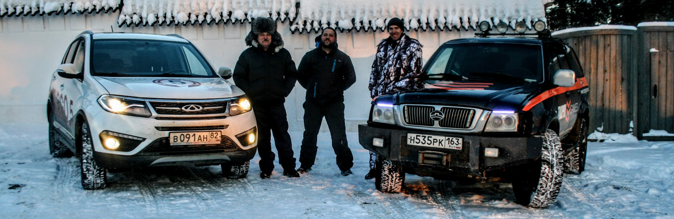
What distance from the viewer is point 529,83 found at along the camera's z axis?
206 inches

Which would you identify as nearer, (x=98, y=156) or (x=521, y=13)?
(x=98, y=156)

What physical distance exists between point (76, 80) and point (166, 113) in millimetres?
1408

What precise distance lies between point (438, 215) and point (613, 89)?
563cm

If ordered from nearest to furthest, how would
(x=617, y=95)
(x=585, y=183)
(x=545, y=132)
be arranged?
(x=545, y=132) < (x=585, y=183) < (x=617, y=95)

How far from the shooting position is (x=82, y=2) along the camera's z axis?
10125 millimetres

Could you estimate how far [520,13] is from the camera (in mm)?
9750

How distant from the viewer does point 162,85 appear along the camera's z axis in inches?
208

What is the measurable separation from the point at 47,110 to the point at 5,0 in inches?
172

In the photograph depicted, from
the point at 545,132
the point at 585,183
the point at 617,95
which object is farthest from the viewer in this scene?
the point at 617,95

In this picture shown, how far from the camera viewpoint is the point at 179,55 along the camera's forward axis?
21.0ft

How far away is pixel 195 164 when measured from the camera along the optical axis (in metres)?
5.21

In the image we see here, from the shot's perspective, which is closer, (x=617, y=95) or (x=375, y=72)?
(x=375, y=72)

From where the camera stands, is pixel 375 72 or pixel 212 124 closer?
pixel 212 124

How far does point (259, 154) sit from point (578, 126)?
3529mm

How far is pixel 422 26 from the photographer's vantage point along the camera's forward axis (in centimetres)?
974

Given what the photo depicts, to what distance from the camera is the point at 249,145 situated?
5.51m

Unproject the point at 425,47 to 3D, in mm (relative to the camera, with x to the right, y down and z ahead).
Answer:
(1543, -1068, 9992)

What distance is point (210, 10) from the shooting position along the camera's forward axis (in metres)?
10.2

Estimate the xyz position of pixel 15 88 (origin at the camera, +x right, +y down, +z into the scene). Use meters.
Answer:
(-5.91, -0.38, 10.59)

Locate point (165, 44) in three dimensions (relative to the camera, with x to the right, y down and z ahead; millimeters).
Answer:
(-1899, -723, 6395)

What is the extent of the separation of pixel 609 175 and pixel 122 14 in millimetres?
8076

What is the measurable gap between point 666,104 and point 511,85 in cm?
529
